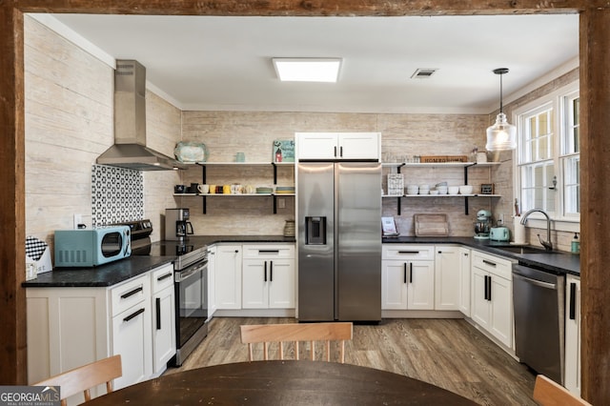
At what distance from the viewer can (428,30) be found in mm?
2564

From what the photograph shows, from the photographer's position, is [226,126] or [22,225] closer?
[22,225]

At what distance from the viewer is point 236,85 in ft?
12.5

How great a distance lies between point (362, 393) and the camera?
1.12 metres

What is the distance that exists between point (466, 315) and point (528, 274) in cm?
142

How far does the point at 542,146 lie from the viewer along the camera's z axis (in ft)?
12.0

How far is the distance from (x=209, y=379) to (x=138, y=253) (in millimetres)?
2190

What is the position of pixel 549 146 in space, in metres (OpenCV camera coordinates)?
(2.46, -0.57, 3.52)

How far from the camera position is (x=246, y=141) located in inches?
183

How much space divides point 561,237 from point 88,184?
162 inches

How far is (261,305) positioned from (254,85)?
2493mm

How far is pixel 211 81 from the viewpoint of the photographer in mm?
3689

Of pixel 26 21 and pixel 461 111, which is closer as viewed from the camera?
pixel 26 21

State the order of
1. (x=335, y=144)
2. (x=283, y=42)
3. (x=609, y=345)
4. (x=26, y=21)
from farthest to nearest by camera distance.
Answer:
(x=335, y=144)
(x=283, y=42)
(x=26, y=21)
(x=609, y=345)

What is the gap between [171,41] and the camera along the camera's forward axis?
2.74 metres

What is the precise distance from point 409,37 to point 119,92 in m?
2.53

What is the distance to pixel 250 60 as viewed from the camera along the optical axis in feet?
10.2

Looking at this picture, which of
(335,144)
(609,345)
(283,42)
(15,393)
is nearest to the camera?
(15,393)

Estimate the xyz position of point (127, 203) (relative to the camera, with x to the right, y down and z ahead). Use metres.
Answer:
(-1.68, 0.00, 3.31)

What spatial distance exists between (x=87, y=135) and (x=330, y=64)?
6.91 ft

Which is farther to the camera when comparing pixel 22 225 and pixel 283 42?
pixel 283 42

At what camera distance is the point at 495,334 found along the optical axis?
3.26 m

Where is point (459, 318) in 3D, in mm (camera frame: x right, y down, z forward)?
(1833, 1370, 4141)
